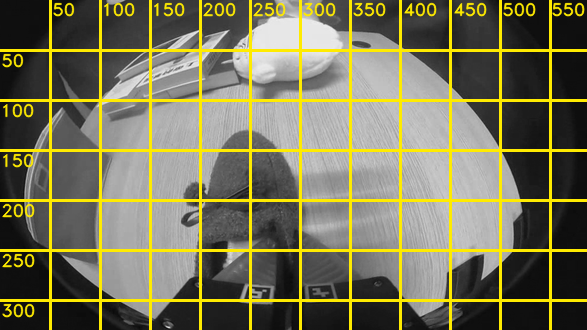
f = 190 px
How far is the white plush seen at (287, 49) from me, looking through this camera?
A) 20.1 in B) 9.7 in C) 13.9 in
B) 9.7 in

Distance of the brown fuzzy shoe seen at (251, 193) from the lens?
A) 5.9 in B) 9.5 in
A) 5.9 in

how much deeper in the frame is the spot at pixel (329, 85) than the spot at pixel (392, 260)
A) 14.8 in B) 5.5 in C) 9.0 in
B) 5.5 in

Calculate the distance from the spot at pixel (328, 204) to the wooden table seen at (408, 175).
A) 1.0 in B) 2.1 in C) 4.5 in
C) 4.5 in

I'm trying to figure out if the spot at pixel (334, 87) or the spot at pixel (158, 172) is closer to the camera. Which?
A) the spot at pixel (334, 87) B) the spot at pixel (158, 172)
B) the spot at pixel (158, 172)

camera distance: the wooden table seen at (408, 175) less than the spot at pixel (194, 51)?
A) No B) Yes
B) Yes

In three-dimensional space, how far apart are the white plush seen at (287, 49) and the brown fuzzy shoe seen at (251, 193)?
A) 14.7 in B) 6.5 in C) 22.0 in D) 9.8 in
D) 9.8 in

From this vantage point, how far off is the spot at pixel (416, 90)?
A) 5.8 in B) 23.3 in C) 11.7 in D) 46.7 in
C) 11.7 in

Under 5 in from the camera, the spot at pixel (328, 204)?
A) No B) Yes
A) No

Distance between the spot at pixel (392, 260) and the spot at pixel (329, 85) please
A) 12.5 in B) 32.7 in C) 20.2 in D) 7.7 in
A) 12.5 in

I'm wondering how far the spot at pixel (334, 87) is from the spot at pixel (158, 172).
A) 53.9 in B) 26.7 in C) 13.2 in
C) 13.2 in

